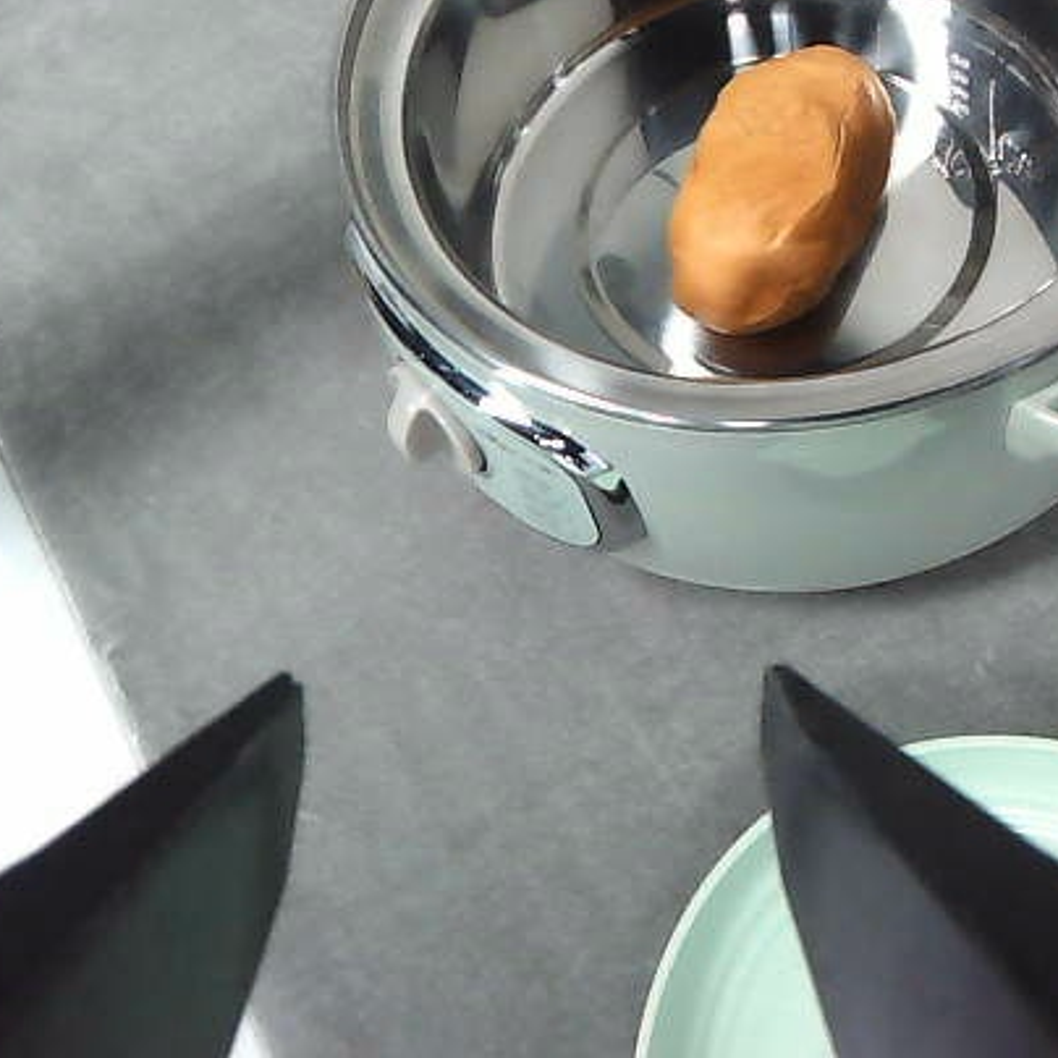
[request] What's the range from the camera to the orange-brown potato?
[A] 58.4 centimetres [B] 105.0 centimetres [C] 188.6 centimetres [D] 32.5 centimetres
[reply] D
[request] What would you say the width of the orange-brown potato is?
[A] 3.4 centimetres [B] 5.5 centimetres
[reply] B
[request] I'd like the real length of the orange-brown potato, please.
[A] 8.9 centimetres [B] 21.1 centimetres [C] 5.8 centimetres [D] 13.7 centimetres
[reply] A
